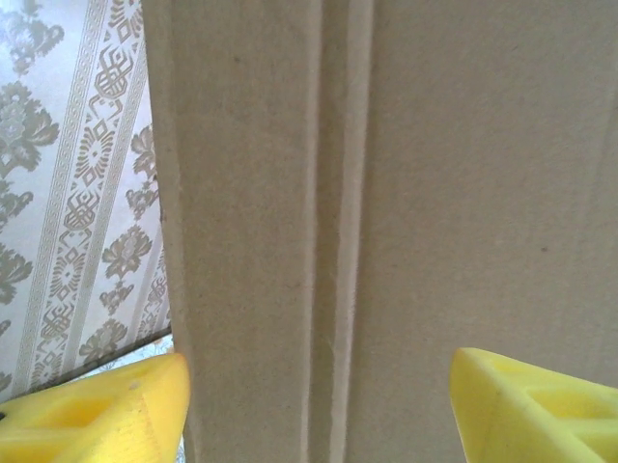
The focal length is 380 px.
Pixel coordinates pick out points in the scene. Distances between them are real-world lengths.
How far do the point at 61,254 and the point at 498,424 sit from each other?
414 millimetres

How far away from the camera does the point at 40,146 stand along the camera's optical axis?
0.305m

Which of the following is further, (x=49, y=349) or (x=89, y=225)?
(x=49, y=349)

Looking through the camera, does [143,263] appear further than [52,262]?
Yes

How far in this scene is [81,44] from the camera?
29.4cm

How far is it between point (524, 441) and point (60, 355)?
0.506 meters

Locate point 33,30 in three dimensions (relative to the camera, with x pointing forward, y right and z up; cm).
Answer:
(26.5, -19.8, 14.3)

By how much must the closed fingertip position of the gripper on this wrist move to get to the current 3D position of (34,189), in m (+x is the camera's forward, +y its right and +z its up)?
(0.224, -0.239, 0.071)

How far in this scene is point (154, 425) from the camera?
76 millimetres

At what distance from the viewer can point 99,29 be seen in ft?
0.986

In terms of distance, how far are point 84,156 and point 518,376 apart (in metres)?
0.379

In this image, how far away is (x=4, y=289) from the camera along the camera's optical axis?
338 millimetres

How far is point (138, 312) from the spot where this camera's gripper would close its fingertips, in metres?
0.495

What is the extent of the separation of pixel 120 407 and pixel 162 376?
0.043ft

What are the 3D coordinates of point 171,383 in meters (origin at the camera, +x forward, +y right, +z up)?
(0.084, -0.032, -0.034)

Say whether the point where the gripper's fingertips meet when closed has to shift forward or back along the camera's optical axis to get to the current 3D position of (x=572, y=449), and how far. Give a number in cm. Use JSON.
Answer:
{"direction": "back", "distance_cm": 4.0}

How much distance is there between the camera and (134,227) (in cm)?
43.8

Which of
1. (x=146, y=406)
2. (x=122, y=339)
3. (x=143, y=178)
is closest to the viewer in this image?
(x=146, y=406)

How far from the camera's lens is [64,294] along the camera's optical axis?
397mm

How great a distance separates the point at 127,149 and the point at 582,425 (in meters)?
0.410

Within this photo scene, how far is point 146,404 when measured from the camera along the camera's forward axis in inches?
2.89

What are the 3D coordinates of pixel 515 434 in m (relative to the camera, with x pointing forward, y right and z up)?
(0.064, 0.035, -0.035)

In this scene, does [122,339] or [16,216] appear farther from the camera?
[122,339]

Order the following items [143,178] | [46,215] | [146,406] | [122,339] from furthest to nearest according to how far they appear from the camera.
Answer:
[122,339] > [143,178] > [46,215] > [146,406]

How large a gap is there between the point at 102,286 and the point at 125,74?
9.60 inches

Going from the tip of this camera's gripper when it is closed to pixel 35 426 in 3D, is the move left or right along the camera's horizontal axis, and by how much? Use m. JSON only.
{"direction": "left", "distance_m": 0.049}

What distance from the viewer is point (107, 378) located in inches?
3.04
